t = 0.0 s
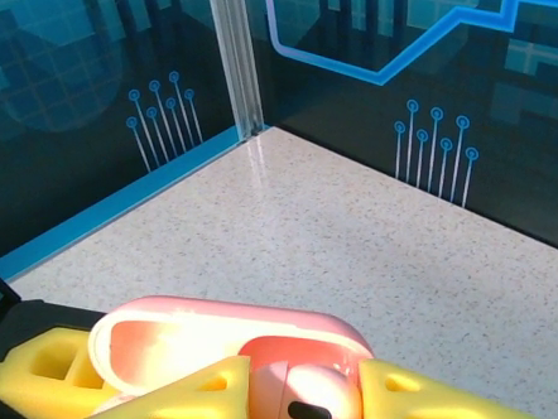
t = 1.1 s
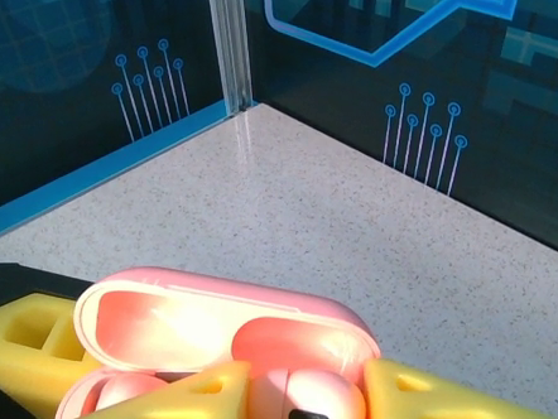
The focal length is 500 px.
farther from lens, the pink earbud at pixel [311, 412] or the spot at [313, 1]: the spot at [313, 1]
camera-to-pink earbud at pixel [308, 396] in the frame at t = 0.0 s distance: 3.2 inches
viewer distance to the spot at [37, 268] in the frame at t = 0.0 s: 26.7 inches
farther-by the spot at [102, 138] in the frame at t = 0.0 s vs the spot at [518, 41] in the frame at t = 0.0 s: 10.0 inches
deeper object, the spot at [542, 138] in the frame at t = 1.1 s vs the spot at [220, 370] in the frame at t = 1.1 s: the spot at [542, 138] in the frame at t = 1.1 s
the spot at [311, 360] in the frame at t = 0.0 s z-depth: 3.9 inches
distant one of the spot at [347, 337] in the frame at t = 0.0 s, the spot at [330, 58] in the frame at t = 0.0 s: the spot at [330, 58] in the frame at t = 0.0 s
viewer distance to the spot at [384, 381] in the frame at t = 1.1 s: 3.1 inches
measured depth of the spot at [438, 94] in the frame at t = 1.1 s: 23.8 inches
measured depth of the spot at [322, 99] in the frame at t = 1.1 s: 30.3 inches
